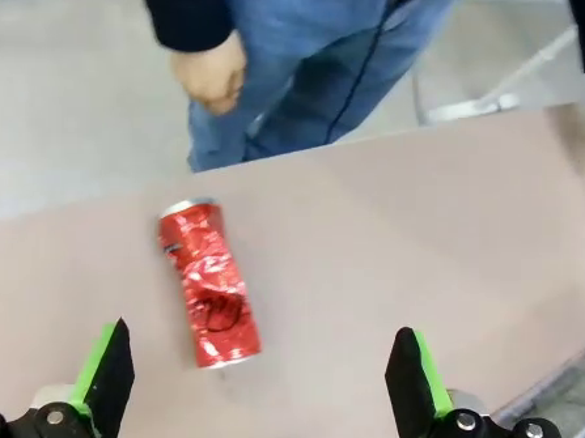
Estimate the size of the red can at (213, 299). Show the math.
True size ≈ 12.7 cm
Edges: (183, 201), (233, 362)
Size in the image = √((233 − 183)² + (362 − 201)²) = 169 px
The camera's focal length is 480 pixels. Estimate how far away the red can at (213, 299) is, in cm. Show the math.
Distance = focal length × true size ÷ size in the image = 480 × 12.7 ÷ 169 = 36.1 cm
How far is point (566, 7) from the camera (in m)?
1.859
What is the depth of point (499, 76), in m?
1.639
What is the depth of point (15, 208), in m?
1.322
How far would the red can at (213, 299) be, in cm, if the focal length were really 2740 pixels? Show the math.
Distance = focal length × true size ÷ size in the image = 2740 × 12.7 ÷ 169 = 205.9 cm
